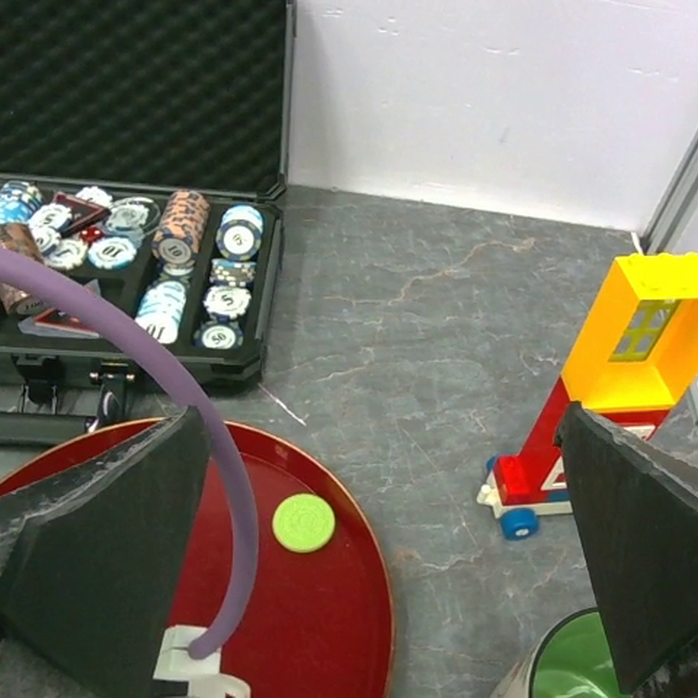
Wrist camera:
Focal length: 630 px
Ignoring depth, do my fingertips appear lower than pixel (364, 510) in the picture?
No.
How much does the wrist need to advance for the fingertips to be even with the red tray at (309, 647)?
That'd be 2.5 cm.
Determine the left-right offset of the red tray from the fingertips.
Looks like 5.0 cm left.
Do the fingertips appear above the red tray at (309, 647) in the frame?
Yes.
